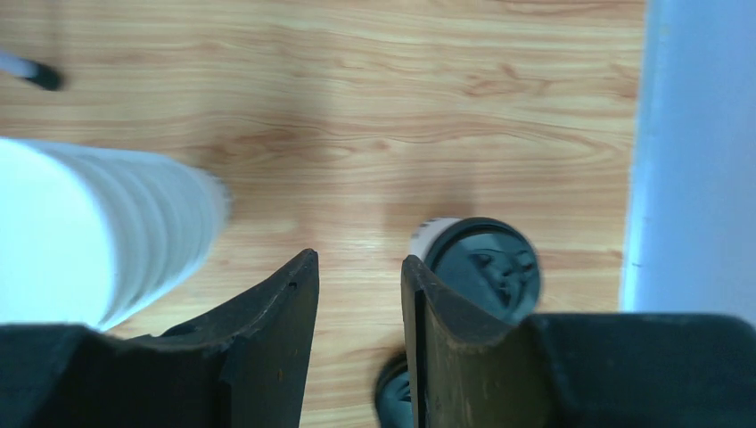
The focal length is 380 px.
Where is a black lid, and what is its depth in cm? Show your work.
Location: (481, 259)
Opposite edges: (443, 232), (538, 295)
Apparent span = sqrt((538 - 443)^2 + (295 - 232)^2) = 114 px
True span: about 8.2 cm
Depth = focal length * true span / apparent span = 380 * 8.2 / 114 = 27.3 cm
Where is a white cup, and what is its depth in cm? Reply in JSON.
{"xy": [114, 214], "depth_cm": 14.5}
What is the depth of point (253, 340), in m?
0.071
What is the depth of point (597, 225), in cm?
39.9
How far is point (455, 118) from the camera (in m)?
0.365
